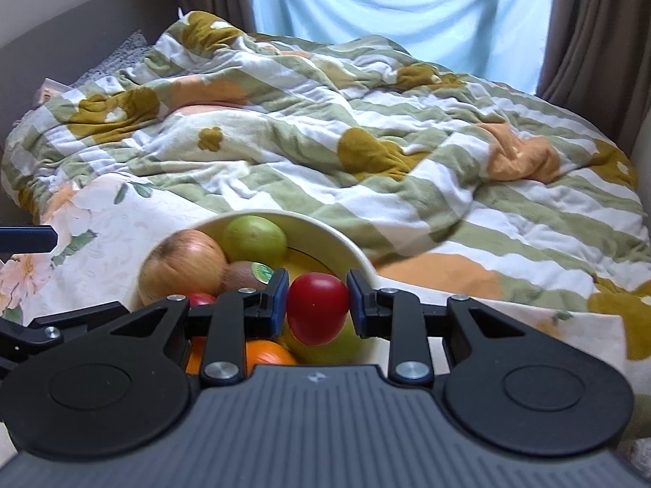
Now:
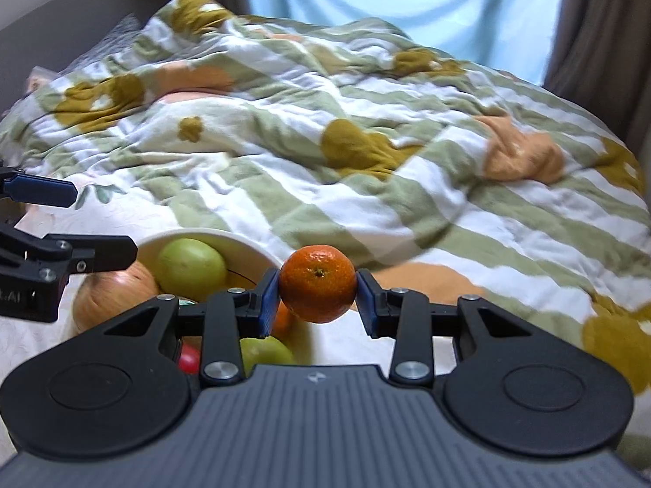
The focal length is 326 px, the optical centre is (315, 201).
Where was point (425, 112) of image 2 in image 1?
[430, 122]
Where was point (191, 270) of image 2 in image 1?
[260, 240]
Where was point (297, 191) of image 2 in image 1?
[317, 194]
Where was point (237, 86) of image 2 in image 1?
[250, 100]
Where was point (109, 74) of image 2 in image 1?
[122, 88]
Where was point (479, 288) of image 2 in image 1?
[492, 272]
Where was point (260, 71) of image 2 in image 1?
[273, 85]
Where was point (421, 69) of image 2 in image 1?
[423, 83]
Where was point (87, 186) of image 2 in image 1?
[124, 184]
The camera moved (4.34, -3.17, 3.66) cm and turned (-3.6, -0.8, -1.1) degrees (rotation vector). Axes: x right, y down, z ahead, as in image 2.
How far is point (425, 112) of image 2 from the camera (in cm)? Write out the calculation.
Match in image 1: (430, 122)
Lens distortion: too large to triangulate
Depth ≈ 67.7 cm
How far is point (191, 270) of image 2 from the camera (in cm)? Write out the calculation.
Match in image 1: (260, 240)
Lens distortion: too large to triangulate
Depth ≈ 19.8 cm
